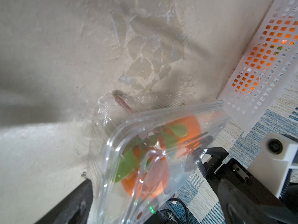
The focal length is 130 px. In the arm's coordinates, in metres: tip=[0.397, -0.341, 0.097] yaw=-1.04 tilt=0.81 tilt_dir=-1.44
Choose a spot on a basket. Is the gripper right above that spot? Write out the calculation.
Basket: pixel (243, 115)
Where the gripper would land: (107, 125)
Offset right in the image: about 0.274 m
Offset up in the image: about -0.113 m (measured parallel to the ground, though from here the point appears above the landing spot)
Image right, in the arm's axes = (cos(yaw), sin(yaw)) = (cos(-1.04), sin(-1.04)) = (0.506, -0.862)
Image up, in the arm's axes = (-sin(yaw), cos(yaw)) = (0.862, 0.506)
Move = offset right * image right + offset up * image up = 0.274 * (0.506, -0.862) + (-0.113) * (0.862, 0.506) = (0.041, -0.293) m
Goal = tip + move = (0.397, -0.341) + (0.041, -0.293) = (0.438, -0.634) m
Length of the move = sqrt(0.041^2 + (-0.293)^2) = 0.296 m
Lined up (within 0.02 m)? 0.296 >= 0.02, so no
